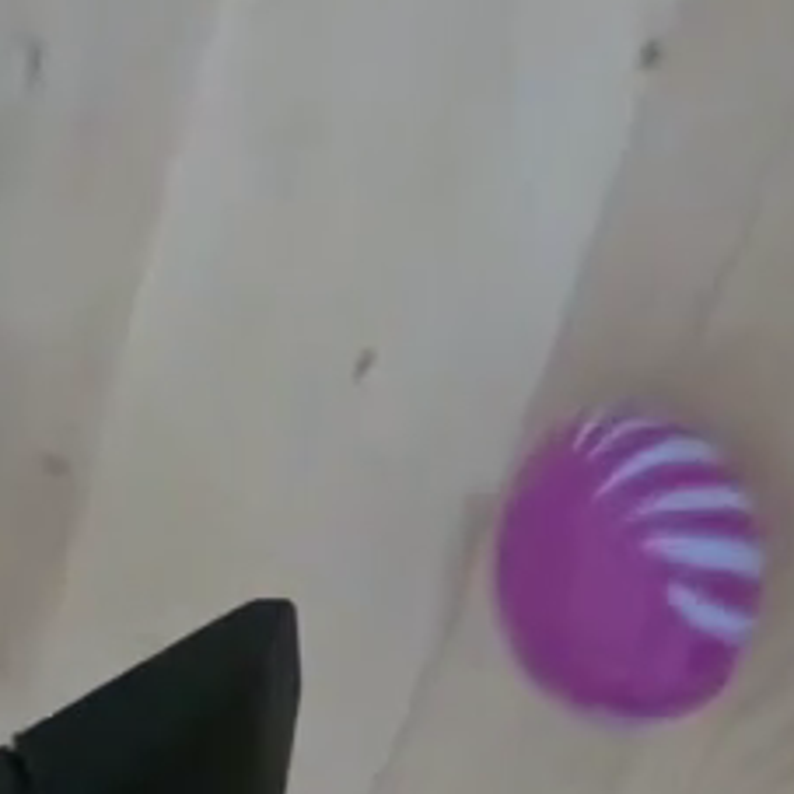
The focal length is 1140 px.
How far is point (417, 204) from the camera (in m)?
0.233
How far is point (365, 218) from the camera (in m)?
0.237
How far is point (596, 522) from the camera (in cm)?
19.1
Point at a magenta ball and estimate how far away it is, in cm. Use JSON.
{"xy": [631, 564], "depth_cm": 18.7}
